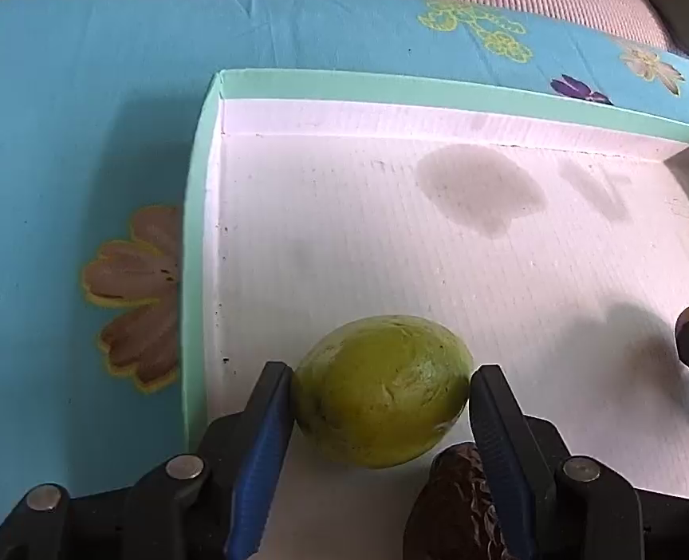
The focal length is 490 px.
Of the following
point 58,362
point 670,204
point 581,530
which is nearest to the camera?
point 581,530

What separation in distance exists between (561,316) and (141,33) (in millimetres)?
241

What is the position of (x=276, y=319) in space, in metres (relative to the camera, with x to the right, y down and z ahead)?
(-0.021, 0.012, 0.151)

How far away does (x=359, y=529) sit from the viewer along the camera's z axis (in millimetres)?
123

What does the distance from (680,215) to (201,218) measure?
0.24 meters

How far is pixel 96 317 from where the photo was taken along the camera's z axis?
0.14m

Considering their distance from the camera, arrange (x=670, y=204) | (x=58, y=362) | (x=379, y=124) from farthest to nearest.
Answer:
(x=670, y=204), (x=379, y=124), (x=58, y=362)

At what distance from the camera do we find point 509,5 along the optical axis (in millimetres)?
334

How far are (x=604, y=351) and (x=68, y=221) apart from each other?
0.676ft

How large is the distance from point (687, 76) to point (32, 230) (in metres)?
0.49

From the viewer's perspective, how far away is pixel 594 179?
0.22 meters

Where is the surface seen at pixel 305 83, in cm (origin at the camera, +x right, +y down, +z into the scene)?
(-1.6, -7.4, 17.4)

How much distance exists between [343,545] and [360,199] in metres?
0.12

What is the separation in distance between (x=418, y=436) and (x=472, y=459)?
0.068ft

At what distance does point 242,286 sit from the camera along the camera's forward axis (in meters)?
0.15

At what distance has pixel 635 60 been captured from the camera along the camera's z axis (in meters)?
0.31

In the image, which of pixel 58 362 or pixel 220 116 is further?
pixel 220 116

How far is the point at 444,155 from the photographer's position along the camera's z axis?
204 millimetres

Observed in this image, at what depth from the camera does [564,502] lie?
0.07 m

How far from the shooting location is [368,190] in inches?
7.29

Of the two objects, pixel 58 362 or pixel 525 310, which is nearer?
pixel 58 362

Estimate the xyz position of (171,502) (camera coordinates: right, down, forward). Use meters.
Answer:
(-0.028, 0.036, 0.070)

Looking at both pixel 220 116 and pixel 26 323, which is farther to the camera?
pixel 220 116
